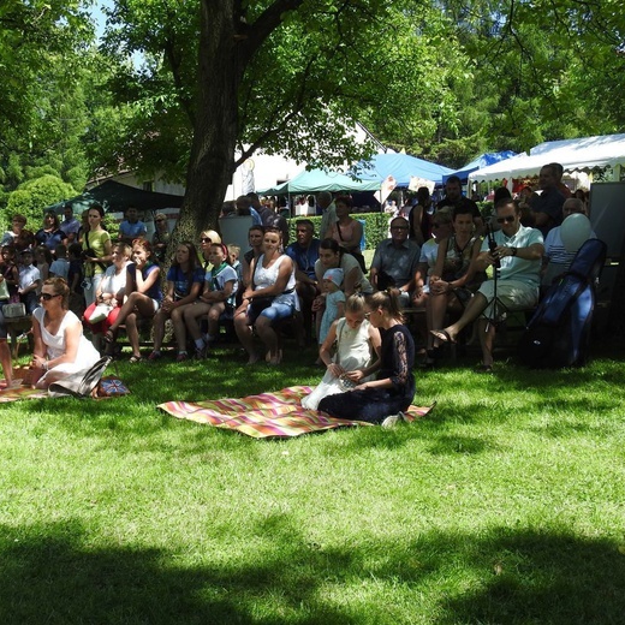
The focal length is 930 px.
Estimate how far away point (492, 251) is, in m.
8.668
